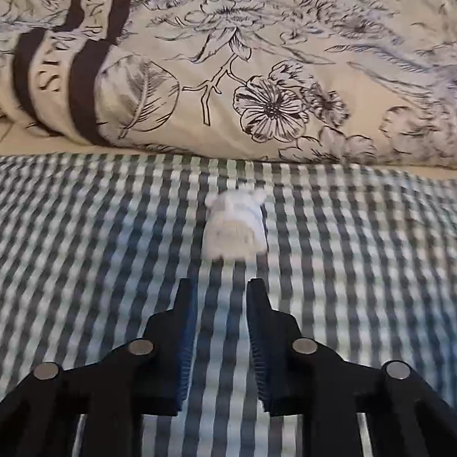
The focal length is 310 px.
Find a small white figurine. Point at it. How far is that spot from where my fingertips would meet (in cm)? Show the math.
Where the fingertips would meet: pixel (219, 290), depth ≈ 13.1 cm
Small white figurine: pixel (233, 227), depth ≈ 23.8 cm
Ahead = object depth − fingertip depth = 23.8 − 13.1 = 10.7 cm
Right of the fingertips ≈ 1.1 cm
Down from the fingertips ≈ -2.1 cm
Total distance = √(ahead² + right² + down²) = √(10.7² + 1.1² + (-2.1)²) = 11.0 cm
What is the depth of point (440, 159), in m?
0.294
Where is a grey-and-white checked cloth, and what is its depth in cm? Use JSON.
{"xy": [28, 258], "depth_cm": 24.8}
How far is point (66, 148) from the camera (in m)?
0.337
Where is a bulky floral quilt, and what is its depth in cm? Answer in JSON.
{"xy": [231, 30], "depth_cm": 35.4}
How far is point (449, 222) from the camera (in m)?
0.261
